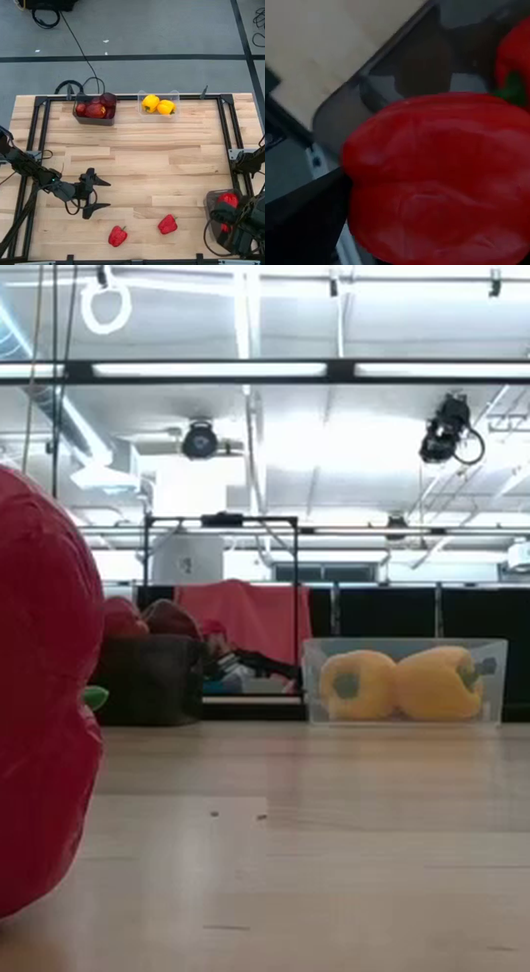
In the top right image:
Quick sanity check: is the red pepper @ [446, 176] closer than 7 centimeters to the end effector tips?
Yes
